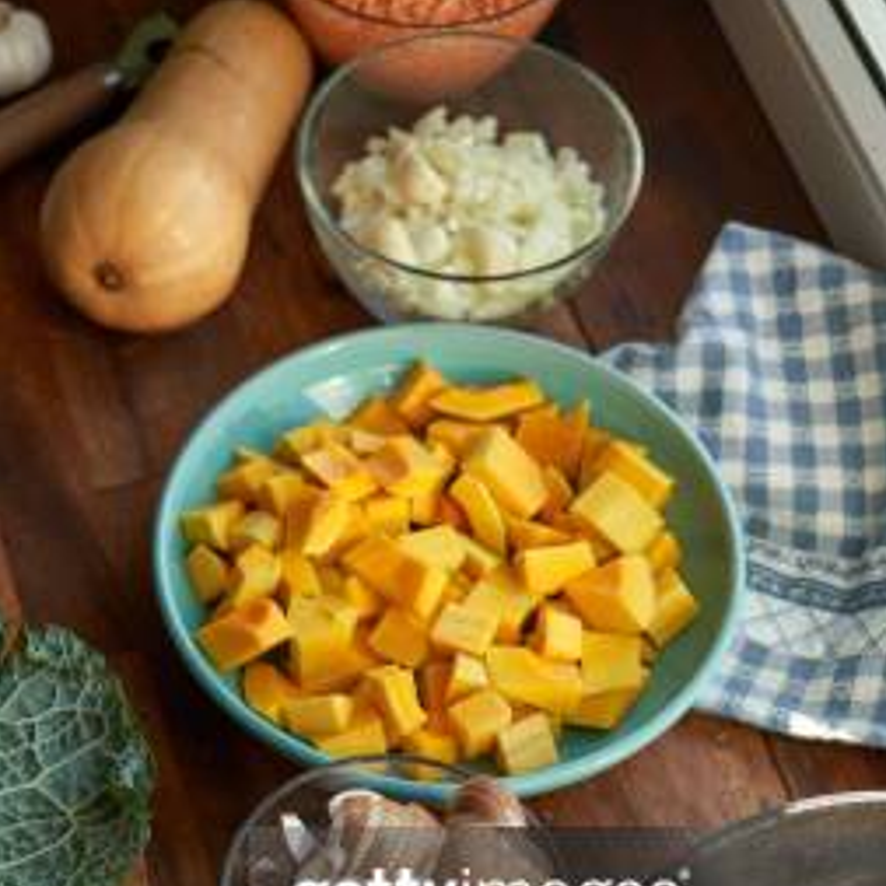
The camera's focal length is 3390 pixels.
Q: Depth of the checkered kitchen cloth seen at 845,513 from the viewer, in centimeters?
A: 141
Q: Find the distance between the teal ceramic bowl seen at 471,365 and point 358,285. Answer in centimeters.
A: 7
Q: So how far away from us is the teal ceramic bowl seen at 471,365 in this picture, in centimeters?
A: 143
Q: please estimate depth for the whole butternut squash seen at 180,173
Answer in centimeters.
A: 144
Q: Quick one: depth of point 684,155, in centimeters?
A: 153
